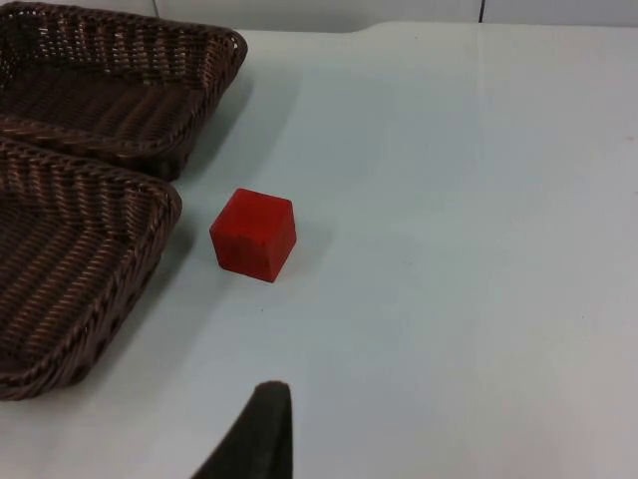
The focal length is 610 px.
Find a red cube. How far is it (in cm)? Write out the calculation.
Location: (253, 237)
Endpoints: (242, 274), (264, 195)
Apparent size = sqrt((264 - 242)^2 + (274 - 195)^2) = 82 px
Physical size ≈ 6.6 cm
Depth = focal length * physical size / apparent size = 610 * 6.6 / 82 = 49.1 cm
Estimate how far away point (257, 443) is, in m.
0.087
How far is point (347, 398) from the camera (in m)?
0.420
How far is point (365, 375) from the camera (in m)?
0.430
